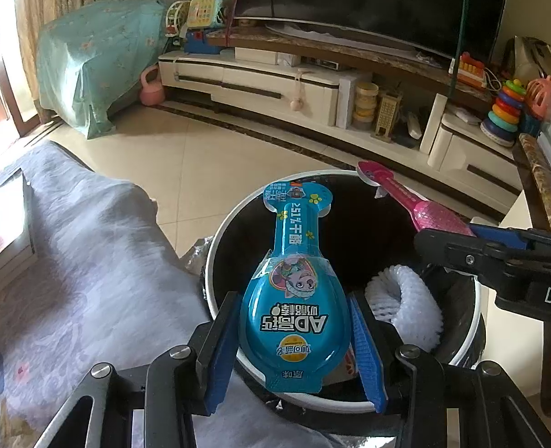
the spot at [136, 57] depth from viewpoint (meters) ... 1.215
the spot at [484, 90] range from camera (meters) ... 0.674
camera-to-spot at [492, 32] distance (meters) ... 0.587
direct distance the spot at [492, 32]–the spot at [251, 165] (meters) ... 1.065
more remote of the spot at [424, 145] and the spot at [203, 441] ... spot at [424, 145]
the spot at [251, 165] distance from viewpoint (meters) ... 1.064
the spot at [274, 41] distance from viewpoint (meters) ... 0.895
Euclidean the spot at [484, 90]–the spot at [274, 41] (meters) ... 0.773
